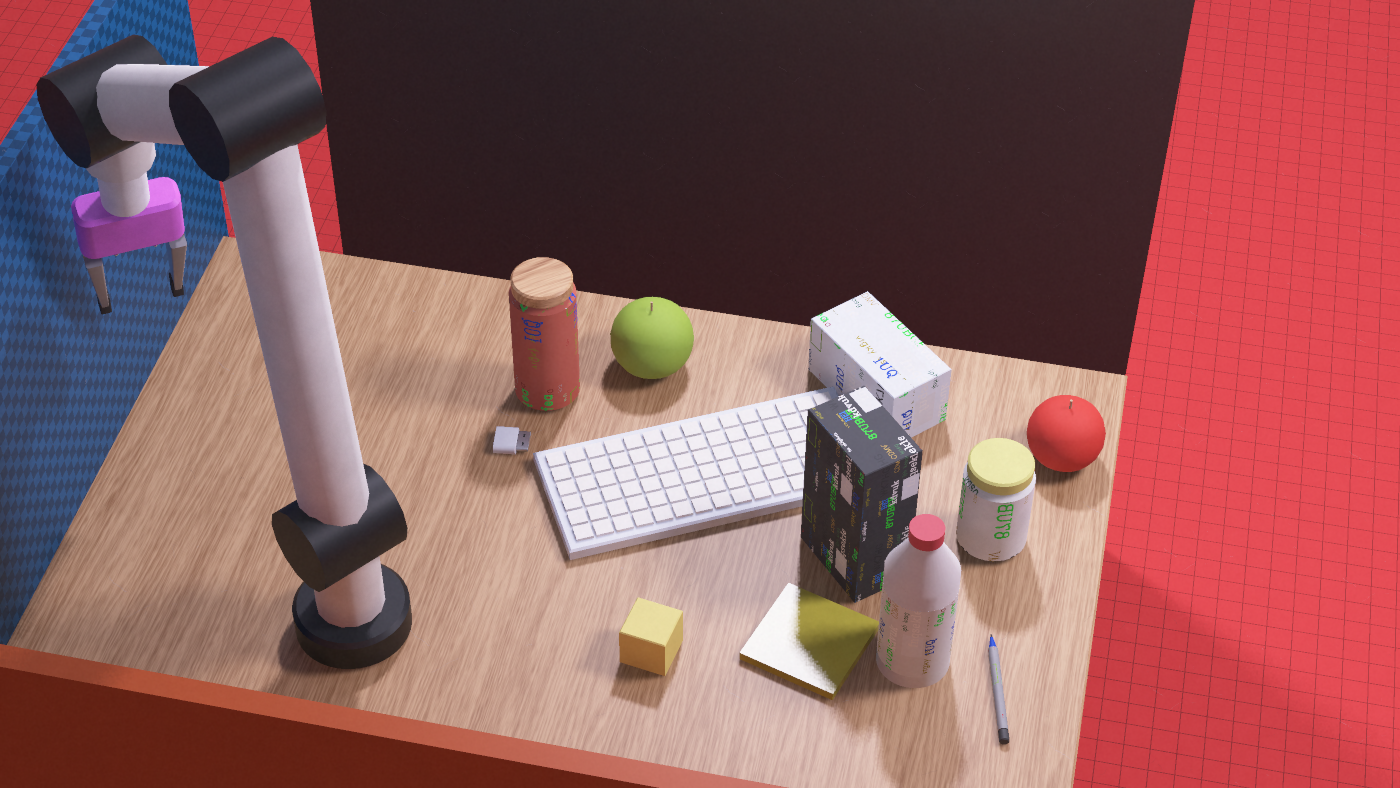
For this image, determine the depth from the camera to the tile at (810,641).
2.15 m

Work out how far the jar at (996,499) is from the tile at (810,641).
0.21 m

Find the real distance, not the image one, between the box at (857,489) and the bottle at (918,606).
0.12 m

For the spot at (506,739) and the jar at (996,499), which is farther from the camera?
the jar at (996,499)

